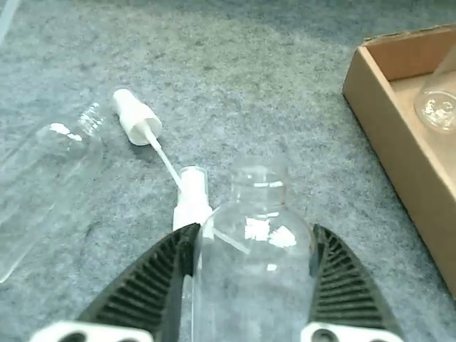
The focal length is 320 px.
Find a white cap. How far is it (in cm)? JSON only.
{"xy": [133, 113], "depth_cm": 20.3}
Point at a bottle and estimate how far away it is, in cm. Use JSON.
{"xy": [257, 258], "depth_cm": 10.6}
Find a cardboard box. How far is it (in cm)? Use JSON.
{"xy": [392, 65], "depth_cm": 22.9}
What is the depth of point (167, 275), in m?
0.097
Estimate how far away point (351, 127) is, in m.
0.226
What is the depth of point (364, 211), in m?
0.197
